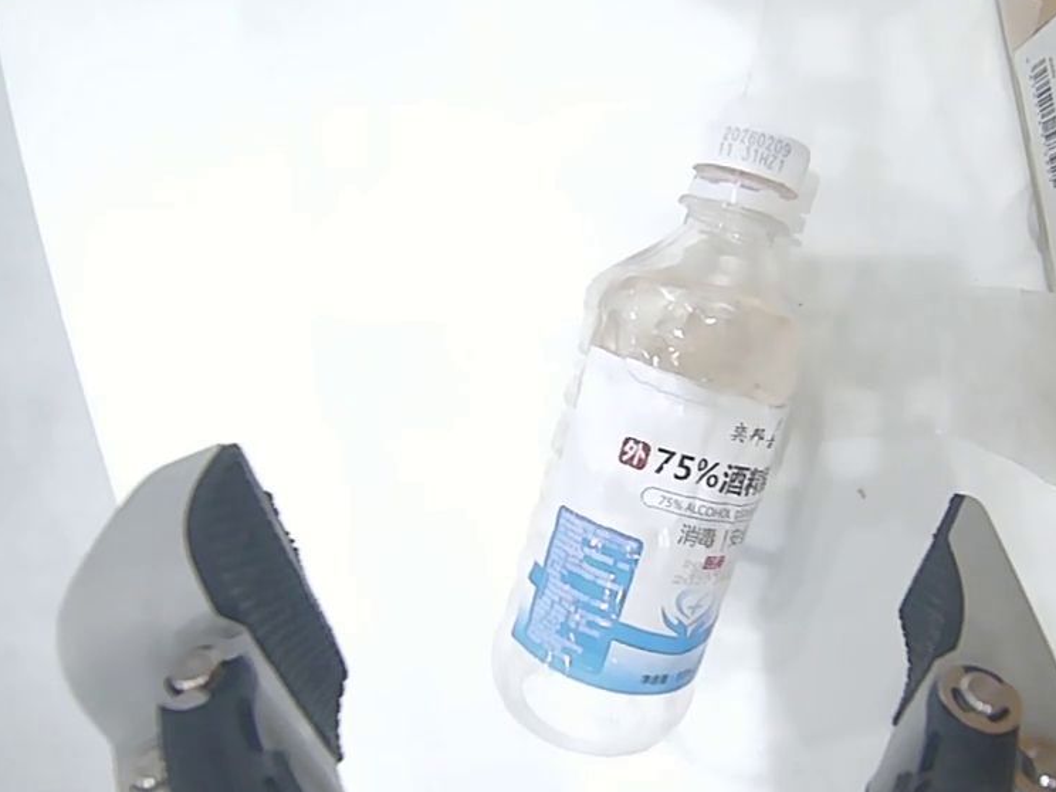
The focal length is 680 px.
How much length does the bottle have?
About 0.173 m.
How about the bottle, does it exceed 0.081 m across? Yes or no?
no
